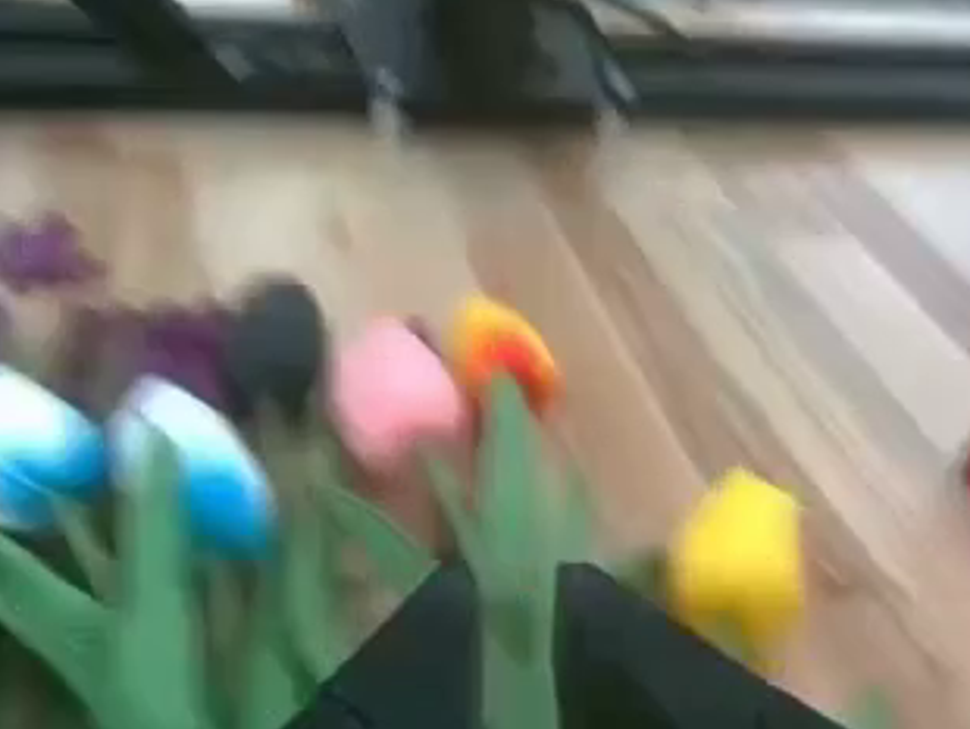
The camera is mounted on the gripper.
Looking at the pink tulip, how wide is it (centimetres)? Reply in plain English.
Around 3.3 cm across.
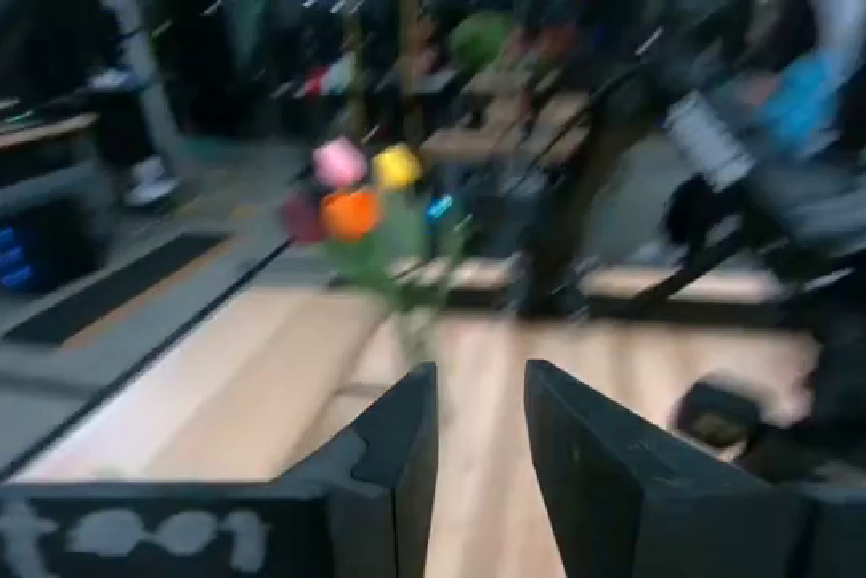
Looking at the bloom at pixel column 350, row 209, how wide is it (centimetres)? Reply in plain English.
Around 5.0 cm across.
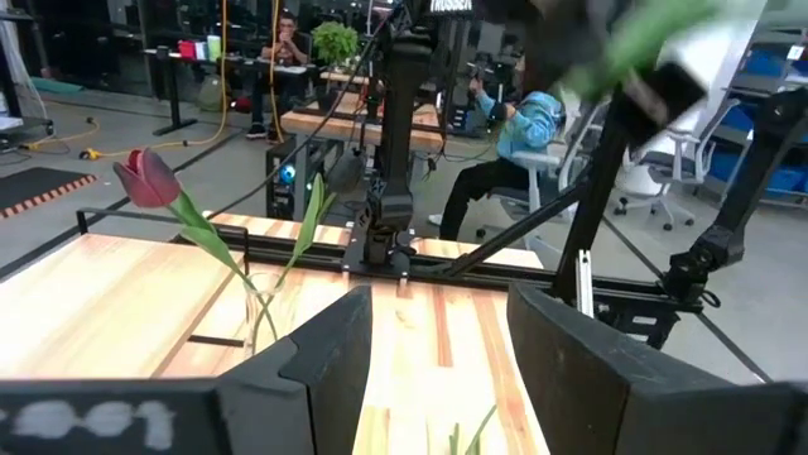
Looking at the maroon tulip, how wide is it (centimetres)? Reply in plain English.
Around 3.4 cm across.
